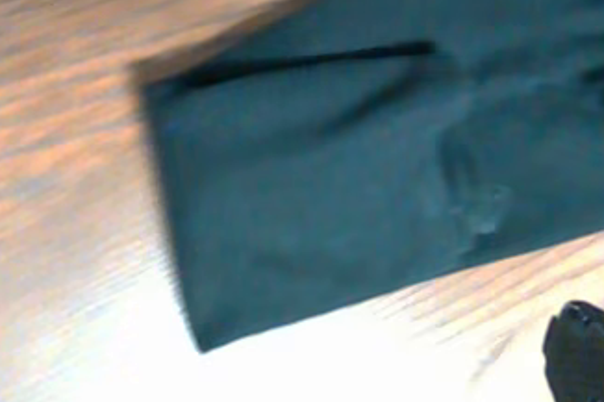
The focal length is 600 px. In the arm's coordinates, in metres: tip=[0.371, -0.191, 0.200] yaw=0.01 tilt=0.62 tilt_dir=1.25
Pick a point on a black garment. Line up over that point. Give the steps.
Black garment: pixel (482, 110)
Going straight down, the gripper lands at: (163, 241)
Gap right in the picture ≈ 0.178 m
Gap up in the picture ≈ 0.072 m
Picture right, in the arm's axes = (cos(yaw), sin(yaw)) = (cos(0.01), sin(0.01)) = (1.000, 0.010)
Picture up, in the arm's axes = (-sin(yaw), cos(yaw)) = (-0.010, 1.000)
Move = gap right × picture right + gap up × picture up = 0.178 × (1.000, 0.010) + 0.072 × (-0.010, 1.000) = (0.177, 0.074) m
Goal = tip + move = (0.371, -0.191) + (0.177, 0.074) = (0.548, -0.117) m
Distance to move = √(0.177² + 0.074²) = 0.192 m
Lined up before moving (within 0.02 m)? 0.192 ≥ 0.02, so no
